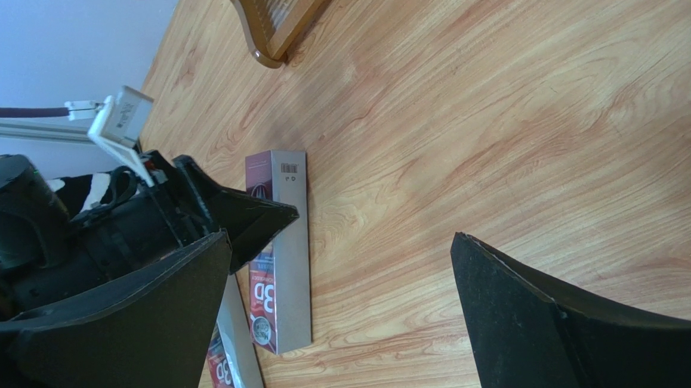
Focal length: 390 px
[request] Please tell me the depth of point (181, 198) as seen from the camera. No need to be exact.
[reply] Looking through the camera, point (181, 198) is about 30cm away.
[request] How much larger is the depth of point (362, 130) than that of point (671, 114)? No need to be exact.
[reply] The front-to-back separation from point (671, 114) back to point (362, 130) is 15cm.
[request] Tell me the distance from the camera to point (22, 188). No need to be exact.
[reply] Judging by eye, point (22, 188) is 23cm from the camera.
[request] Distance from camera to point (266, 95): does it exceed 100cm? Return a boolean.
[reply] False
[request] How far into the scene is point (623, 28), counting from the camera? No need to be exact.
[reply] From the viewpoint of this photo, point (623, 28) is 19cm away.
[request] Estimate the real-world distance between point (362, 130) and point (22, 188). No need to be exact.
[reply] Between point (362, 130) and point (22, 188), the distance is 24cm.
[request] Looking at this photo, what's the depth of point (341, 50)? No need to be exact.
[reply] The scene depth at point (341, 50) is 35cm.
